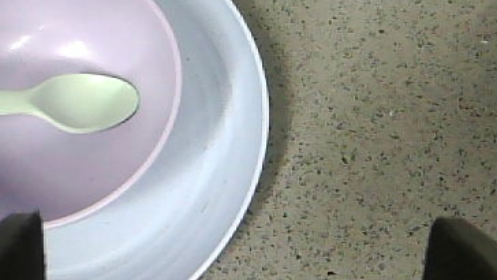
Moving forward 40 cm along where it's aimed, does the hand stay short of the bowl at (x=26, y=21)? no
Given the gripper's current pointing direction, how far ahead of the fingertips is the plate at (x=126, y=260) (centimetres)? 17.0
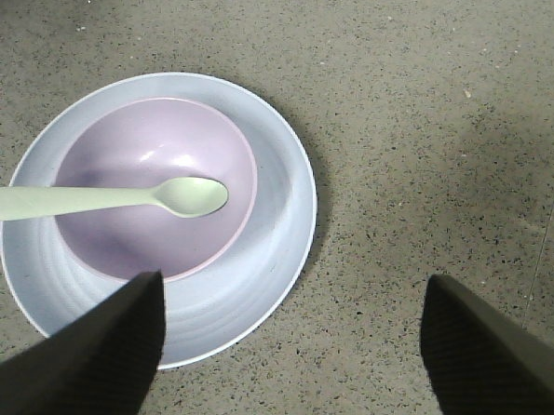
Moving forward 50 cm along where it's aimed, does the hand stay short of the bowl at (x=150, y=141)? no
